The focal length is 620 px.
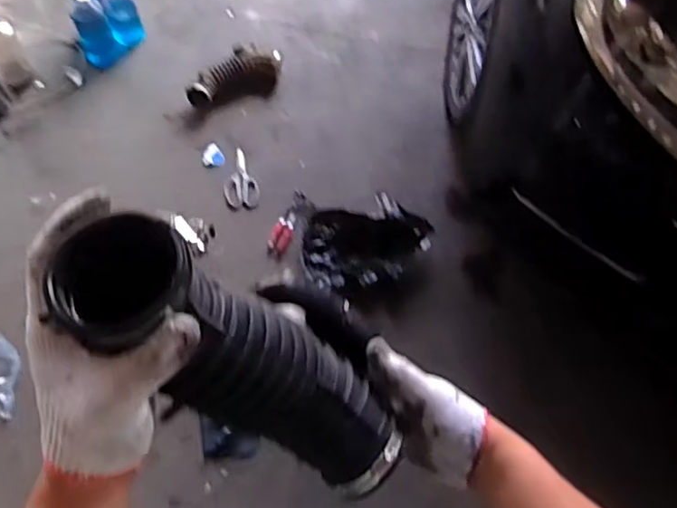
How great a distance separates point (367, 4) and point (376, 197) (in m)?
0.797

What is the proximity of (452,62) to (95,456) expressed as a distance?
1.742 m

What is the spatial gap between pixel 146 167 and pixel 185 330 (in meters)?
1.784

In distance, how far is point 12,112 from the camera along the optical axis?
1846 mm

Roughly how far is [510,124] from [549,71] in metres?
0.171

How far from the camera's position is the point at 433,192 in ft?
5.781

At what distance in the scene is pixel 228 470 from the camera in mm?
1542

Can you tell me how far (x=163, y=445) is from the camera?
151.7 centimetres

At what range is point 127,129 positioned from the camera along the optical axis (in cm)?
197.6

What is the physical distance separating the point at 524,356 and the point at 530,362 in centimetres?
2.5

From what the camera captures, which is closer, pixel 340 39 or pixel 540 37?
pixel 540 37

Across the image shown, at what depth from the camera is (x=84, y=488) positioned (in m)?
0.373

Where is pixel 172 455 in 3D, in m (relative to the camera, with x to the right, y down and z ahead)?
(-0.402, 0.484, 1.520)

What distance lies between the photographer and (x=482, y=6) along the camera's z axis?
1.590m

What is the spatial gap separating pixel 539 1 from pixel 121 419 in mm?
1226

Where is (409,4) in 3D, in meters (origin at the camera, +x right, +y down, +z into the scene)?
(0.241, -0.844, 2.041)

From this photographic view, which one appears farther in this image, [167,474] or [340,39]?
[340,39]

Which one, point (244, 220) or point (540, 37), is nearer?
point (540, 37)

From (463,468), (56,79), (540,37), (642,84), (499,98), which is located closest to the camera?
(463,468)

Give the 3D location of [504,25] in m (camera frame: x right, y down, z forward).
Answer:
(0.380, -0.523, 1.378)

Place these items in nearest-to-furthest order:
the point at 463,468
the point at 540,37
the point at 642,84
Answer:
the point at 463,468
the point at 642,84
the point at 540,37

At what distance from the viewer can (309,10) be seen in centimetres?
208.1

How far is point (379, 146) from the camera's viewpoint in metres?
1.717
